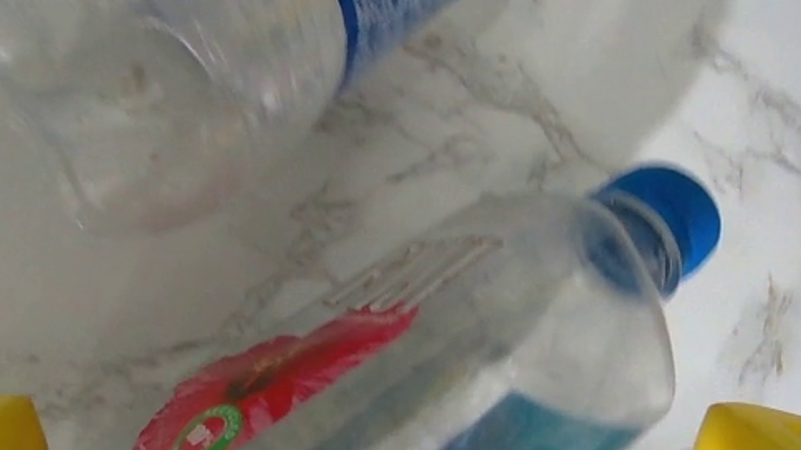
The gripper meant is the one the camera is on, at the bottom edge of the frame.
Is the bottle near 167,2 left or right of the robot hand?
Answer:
left
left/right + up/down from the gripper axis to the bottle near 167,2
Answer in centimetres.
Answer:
left: 2.6, up: 5.7
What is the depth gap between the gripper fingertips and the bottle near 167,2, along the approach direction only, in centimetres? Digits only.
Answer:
1.9
